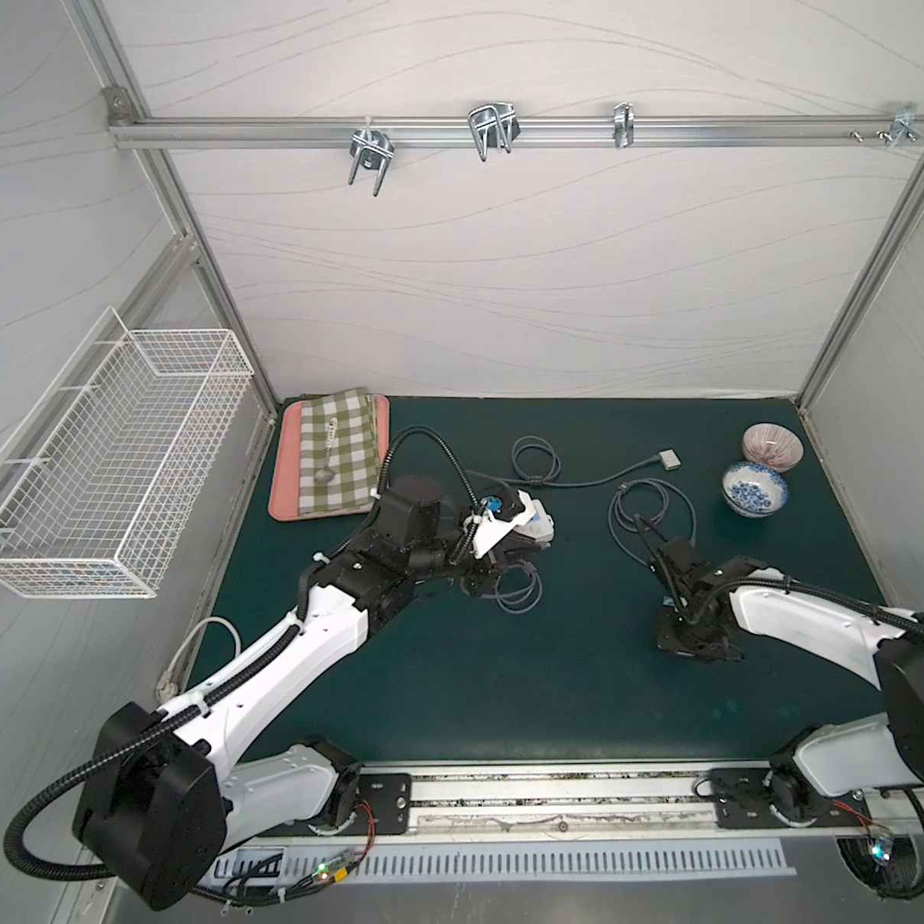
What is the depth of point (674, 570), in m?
0.737
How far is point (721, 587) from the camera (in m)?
0.623
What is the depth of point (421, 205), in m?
0.912
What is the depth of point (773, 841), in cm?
72.8
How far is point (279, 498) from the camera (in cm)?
106.2
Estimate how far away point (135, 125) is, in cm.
78.9
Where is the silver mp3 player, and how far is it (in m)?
(671, 460), 1.118 m
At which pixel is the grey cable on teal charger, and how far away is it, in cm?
(536, 460), 111.7 cm
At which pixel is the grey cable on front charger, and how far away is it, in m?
(517, 580), 0.956 m
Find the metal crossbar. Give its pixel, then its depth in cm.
(128, 125), 77.8 cm
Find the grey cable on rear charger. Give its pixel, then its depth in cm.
(658, 485), 110.1 cm
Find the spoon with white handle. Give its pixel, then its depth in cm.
(326, 474), 109.2 cm
